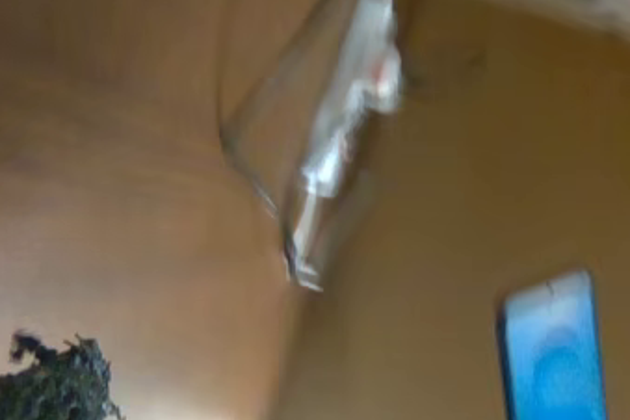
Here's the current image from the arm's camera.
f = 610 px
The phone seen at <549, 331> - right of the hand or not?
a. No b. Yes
b. Yes

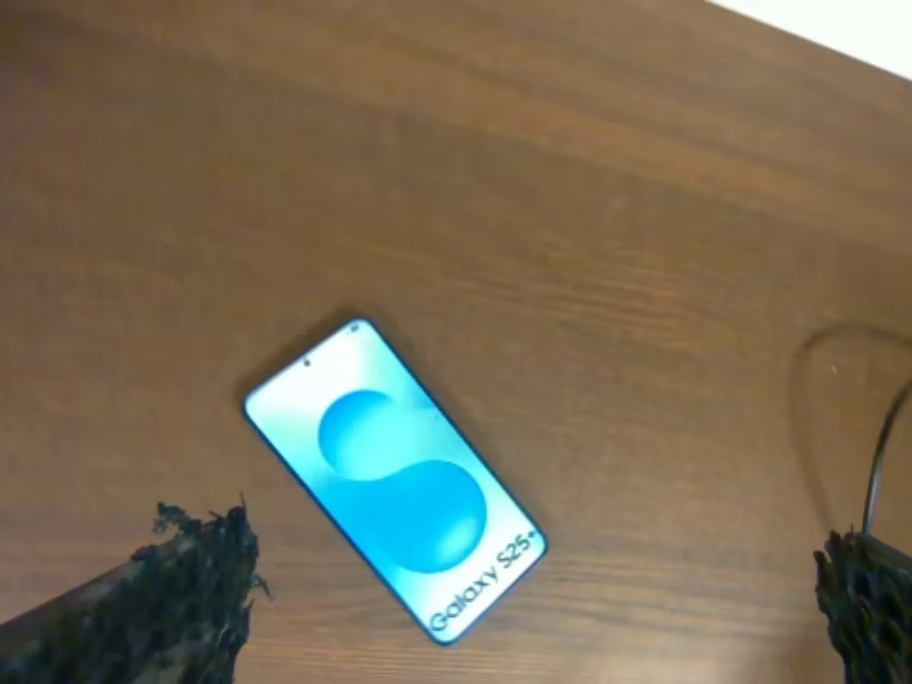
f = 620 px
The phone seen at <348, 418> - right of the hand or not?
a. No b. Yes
a. No

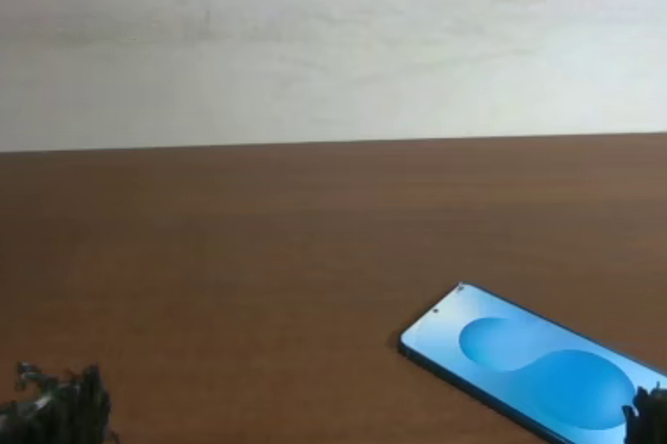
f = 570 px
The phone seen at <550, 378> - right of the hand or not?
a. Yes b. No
a. Yes

